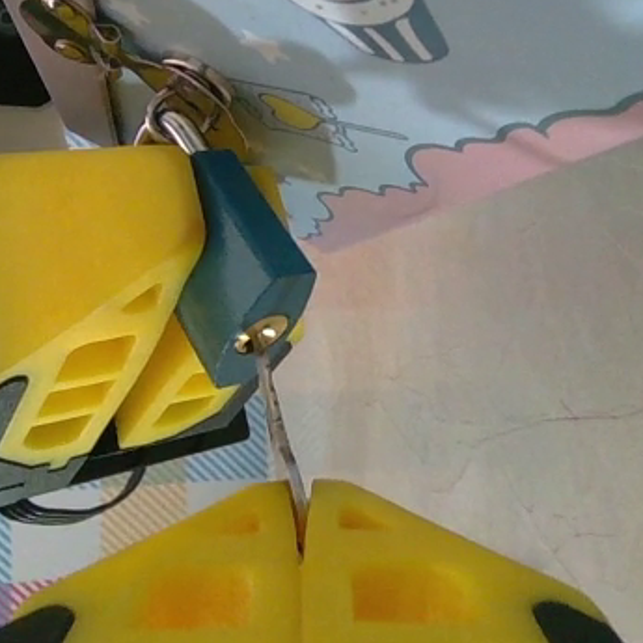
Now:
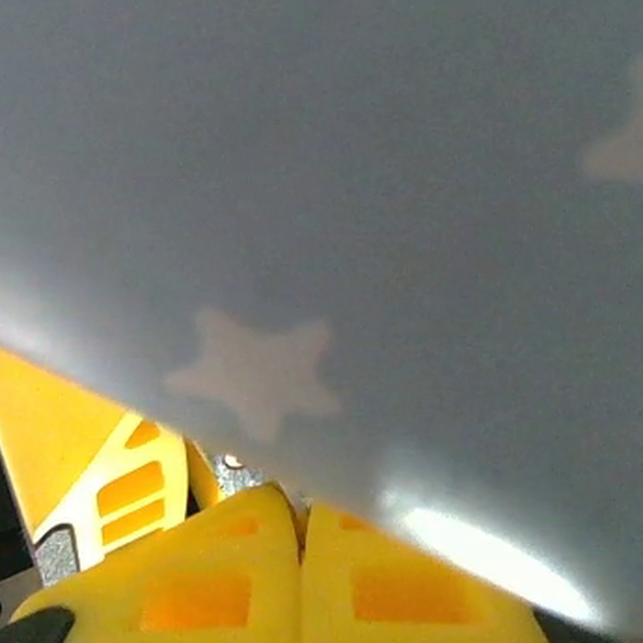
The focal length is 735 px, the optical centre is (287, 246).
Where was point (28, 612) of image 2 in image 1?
on the gripper
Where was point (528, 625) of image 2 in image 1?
on the gripper
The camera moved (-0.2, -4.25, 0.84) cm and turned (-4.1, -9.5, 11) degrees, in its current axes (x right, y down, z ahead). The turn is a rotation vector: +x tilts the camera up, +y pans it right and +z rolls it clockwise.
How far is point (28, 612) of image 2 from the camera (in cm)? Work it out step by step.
Match in image 1: it moves with the camera, so can't triangulate
Estimated depth ≈ 6.4 cm
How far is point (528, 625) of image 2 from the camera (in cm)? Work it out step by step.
Match in image 1: it moves with the camera, so can't triangulate
Estimated depth ≈ 6.0 cm
